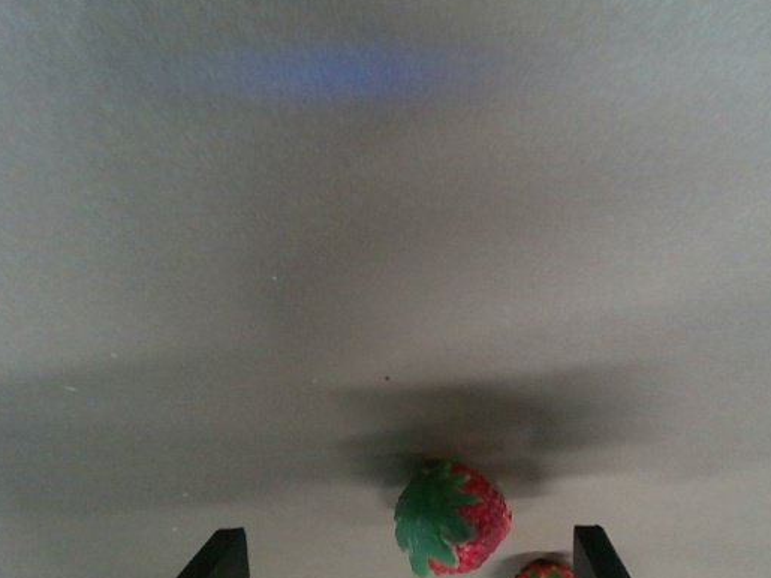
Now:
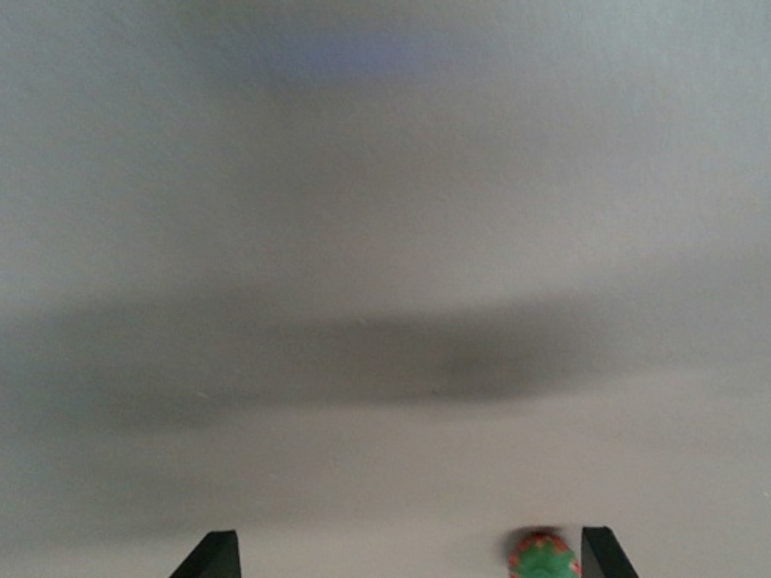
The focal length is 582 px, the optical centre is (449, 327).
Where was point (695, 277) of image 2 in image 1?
[758, 193]
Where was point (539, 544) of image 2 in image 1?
[543, 577]
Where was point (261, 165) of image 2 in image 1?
[65, 24]
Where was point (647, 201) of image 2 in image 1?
[684, 65]
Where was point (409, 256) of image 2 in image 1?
[318, 172]
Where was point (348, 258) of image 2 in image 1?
[226, 178]
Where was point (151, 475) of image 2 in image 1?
[18, 498]
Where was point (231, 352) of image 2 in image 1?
[85, 329]
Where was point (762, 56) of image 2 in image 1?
out of view
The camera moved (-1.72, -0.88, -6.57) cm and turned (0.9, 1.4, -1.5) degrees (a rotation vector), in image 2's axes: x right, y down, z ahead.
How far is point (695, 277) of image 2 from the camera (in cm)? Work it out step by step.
Match in image 1: (758, 193)
Lens distortion: small
Corrected for the turn = (758, 193) rotated by (-0.9, -1.4, 1.5) degrees = (742, 212)
Shift in y = 212 - 277 = -65 px
Pixels from centre = 212 - 327 = -115 px
Depth = (focal length · move down - pixels from centre · move ahead) / shift = (582 · (-0.88) - (-115) · (-6.57)) / (-65) = (-512.16 - 755.55) / (-65) = -1267.71 / (-65) = 19.5 cm
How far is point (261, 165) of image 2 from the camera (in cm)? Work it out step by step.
Match in image 1: (65, 24)
Lens distortion: small
Corrected for the turn = (65, 24) rotated by (-0.9, -1.4, 1.5) degrees = (56, 20)
Shift in x = 56 - 261 = -205 px
Pixels from centre = 56 - 449 = -393 px
Depth = (focal length · move right - pixels from centre · move ahead) / shift = (582 · (-1.72) - (-393) · (-6.57)) / (-205) = (-1001.04 - 2582.01) / (-205) = -3583.05 / (-205) = 17.5 cm
